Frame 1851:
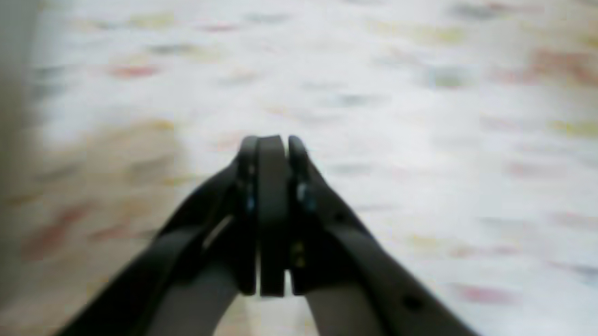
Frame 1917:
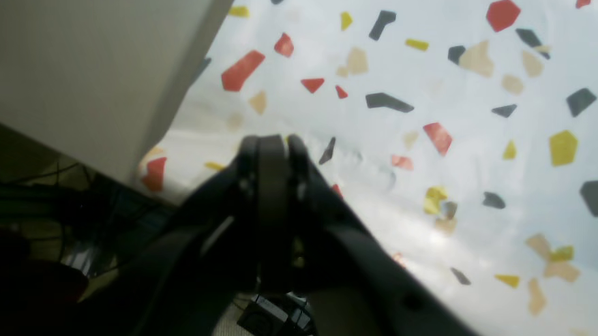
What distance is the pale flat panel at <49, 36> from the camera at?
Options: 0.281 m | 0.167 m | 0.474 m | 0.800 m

0.167 m

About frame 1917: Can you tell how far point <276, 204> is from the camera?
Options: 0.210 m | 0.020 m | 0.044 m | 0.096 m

0.096 m

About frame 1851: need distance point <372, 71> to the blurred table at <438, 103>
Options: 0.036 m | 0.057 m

0.036 m

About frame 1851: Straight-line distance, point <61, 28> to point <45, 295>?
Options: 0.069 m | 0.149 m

0.149 m

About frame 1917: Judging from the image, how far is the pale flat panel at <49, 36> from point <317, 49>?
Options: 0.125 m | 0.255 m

0.125 m

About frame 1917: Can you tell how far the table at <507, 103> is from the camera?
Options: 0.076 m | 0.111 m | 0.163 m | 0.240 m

0.163 m

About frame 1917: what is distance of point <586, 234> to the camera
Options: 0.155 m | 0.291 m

0.155 m

